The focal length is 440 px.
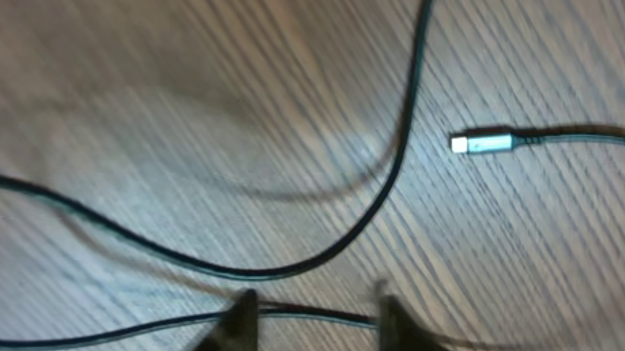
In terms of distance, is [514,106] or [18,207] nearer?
[514,106]

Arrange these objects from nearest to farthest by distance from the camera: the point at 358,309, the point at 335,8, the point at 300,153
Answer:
the point at 335,8
the point at 300,153
the point at 358,309

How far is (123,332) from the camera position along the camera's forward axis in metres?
0.263

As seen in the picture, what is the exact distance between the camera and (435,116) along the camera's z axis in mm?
214

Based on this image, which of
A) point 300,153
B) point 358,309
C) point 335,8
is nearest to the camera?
point 335,8

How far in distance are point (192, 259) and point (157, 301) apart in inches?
1.40

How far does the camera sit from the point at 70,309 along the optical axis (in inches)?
10.24

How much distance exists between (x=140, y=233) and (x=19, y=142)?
76mm

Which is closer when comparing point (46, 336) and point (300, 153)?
point (300, 153)

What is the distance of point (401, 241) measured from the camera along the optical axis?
9.31 inches

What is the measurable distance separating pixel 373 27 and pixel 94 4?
0.131 m

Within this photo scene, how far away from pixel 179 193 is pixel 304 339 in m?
0.110

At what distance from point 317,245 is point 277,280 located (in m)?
0.032

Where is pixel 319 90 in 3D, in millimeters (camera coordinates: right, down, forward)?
(3, -41, 213)

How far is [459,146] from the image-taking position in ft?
0.709

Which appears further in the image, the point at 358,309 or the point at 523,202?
the point at 358,309

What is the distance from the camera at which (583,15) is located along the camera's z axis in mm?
195

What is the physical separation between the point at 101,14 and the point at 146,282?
0.143m

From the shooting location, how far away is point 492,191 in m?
0.225

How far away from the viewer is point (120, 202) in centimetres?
23.7

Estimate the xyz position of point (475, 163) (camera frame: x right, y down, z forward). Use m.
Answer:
(0.082, -0.006, 0.220)

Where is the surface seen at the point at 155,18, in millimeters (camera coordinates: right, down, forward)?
(-73, -74, 206)

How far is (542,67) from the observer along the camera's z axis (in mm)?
203
